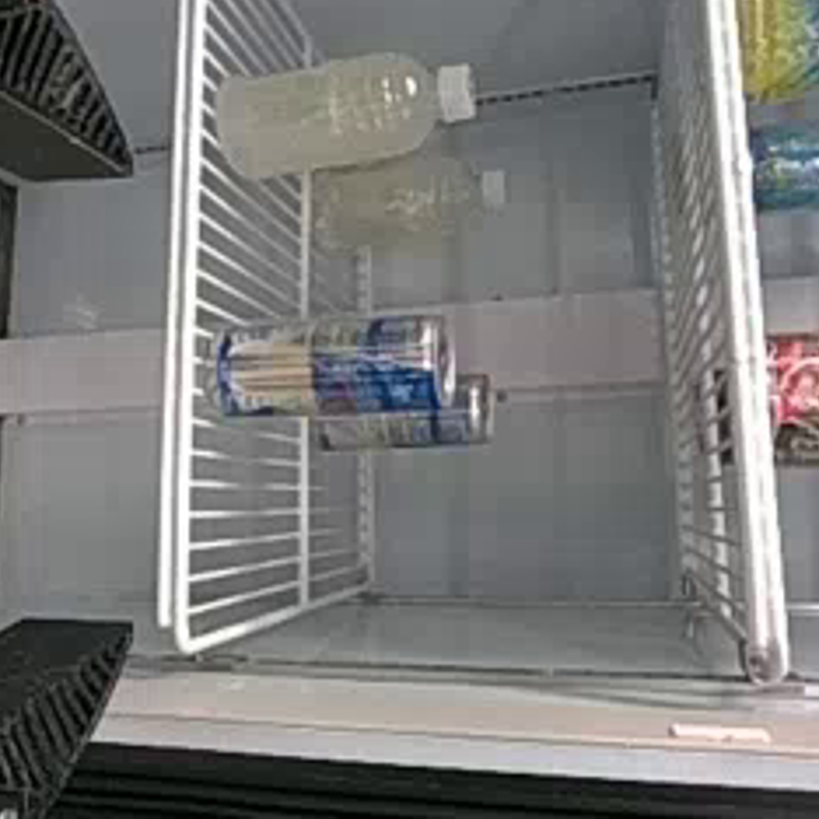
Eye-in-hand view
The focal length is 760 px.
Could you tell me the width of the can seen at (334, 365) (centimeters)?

Around 5.2 centimeters.

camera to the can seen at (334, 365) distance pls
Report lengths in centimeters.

Around 41.0 centimeters.

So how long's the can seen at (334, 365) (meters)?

Around 0.133 meters.

